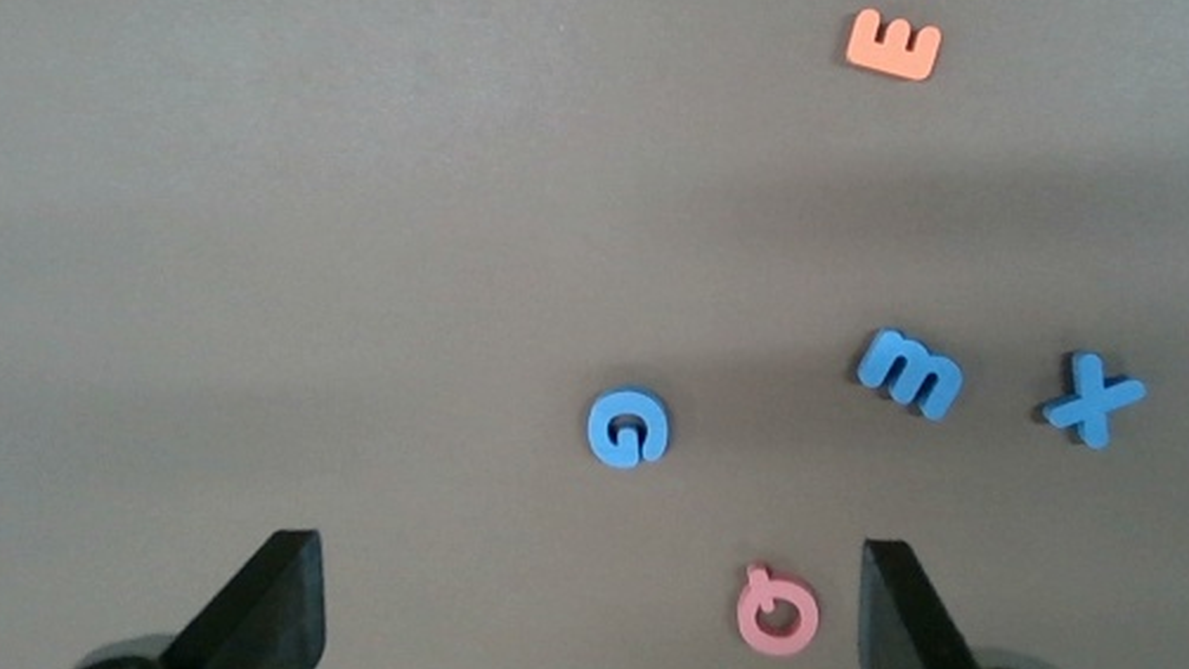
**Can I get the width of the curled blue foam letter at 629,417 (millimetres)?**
31 millimetres

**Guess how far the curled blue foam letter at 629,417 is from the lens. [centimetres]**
37.1 centimetres

